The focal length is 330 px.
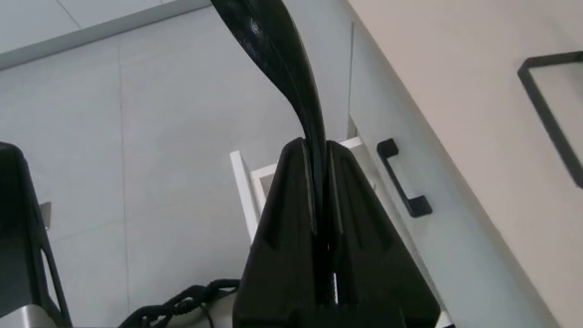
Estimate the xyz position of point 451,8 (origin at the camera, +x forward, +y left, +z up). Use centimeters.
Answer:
(28.6, -14.4, 14.0)

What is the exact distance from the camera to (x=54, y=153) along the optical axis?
1.327 m

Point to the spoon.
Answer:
(262, 42)

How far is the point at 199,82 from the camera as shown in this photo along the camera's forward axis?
133.7 centimetres

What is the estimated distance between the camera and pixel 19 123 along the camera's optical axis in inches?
56.72

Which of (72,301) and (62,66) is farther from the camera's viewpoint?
(62,66)

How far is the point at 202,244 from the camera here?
1049 millimetres

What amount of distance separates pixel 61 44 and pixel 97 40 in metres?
0.152

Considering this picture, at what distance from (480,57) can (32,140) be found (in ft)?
5.578

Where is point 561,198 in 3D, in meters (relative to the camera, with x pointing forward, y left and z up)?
(0.193, -0.163, -0.021)

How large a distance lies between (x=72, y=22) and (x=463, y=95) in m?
1.668

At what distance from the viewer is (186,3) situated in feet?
4.731

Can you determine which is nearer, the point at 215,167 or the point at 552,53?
the point at 552,53

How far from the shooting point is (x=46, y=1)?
1281mm

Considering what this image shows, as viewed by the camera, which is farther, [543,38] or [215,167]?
[215,167]

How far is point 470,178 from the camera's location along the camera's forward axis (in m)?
0.204

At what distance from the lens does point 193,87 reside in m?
1.330

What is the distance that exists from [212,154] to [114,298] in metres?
0.560
